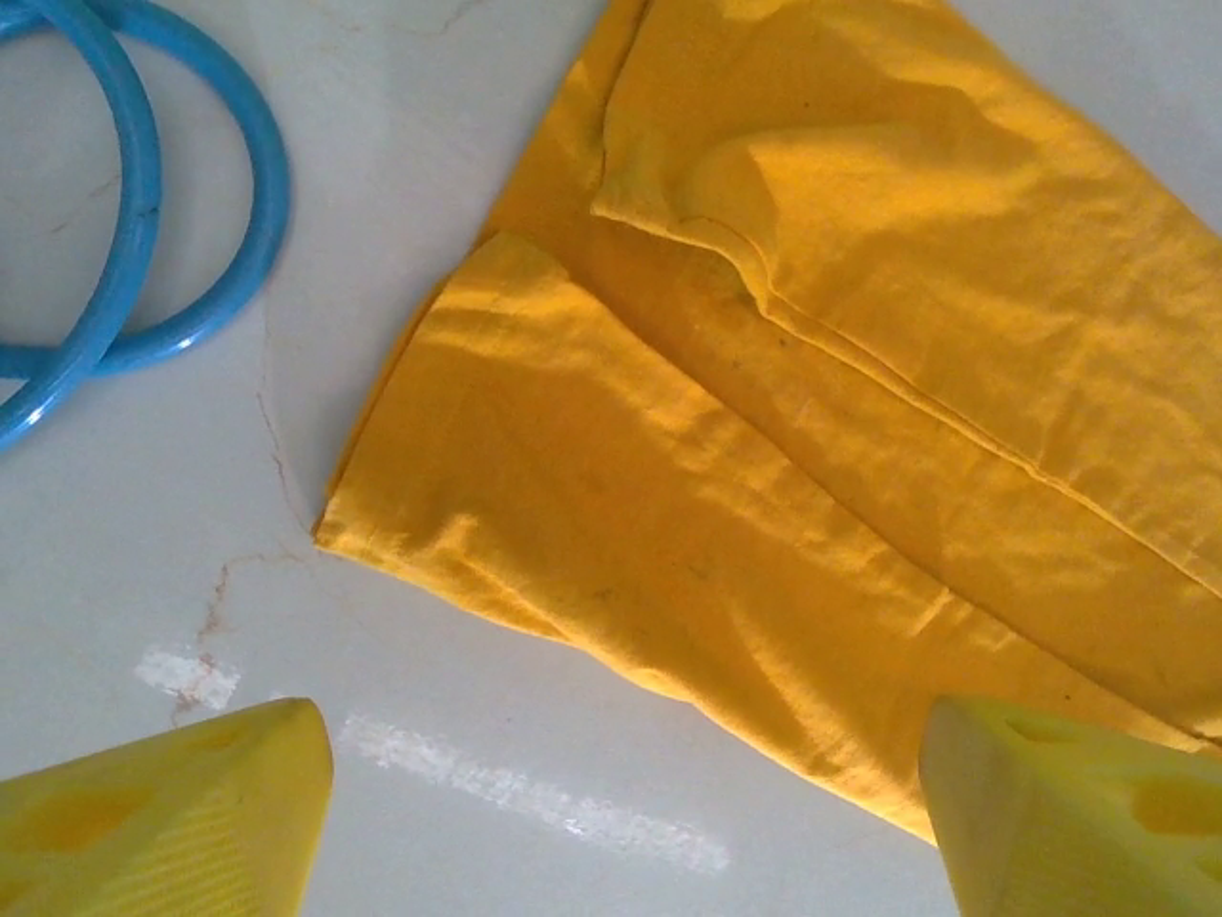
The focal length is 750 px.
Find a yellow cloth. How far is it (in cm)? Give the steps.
Position in the image: (804, 405)
Edges: (722, 724), (1031, 84)
Span in pixels = √((1031 − 722)² + (724 − 84)²) = 711 px
True span ≈ 23.0 cm
Depth = focal length × true span ÷ span in pixels = 750 × 23.0 ÷ 711 = 24.3 cm
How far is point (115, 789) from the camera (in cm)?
7.1
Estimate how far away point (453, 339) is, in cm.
21.1
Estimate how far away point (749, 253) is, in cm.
20.5
